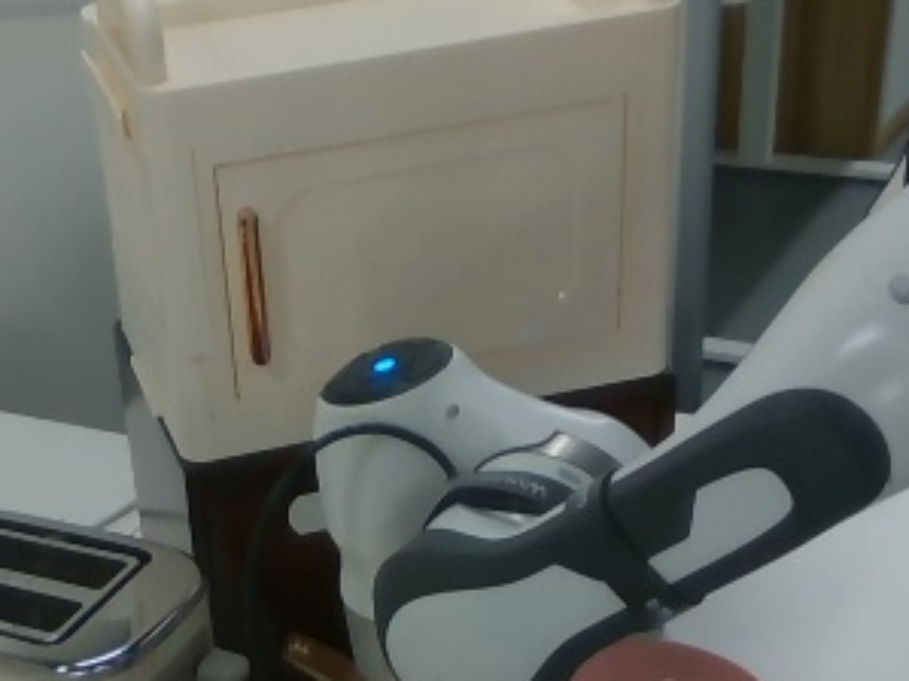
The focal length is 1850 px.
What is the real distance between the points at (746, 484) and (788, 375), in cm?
4.5
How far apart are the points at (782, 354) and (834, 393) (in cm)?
2.8
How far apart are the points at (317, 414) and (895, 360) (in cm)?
30.4
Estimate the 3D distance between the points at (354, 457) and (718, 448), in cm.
22.4
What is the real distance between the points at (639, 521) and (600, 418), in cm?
15.3
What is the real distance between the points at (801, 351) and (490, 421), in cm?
19.7
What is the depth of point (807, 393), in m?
0.703
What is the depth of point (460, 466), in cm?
90.0
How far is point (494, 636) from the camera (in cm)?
80.4
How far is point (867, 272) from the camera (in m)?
0.703
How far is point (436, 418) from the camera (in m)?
0.887
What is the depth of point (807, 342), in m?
0.711
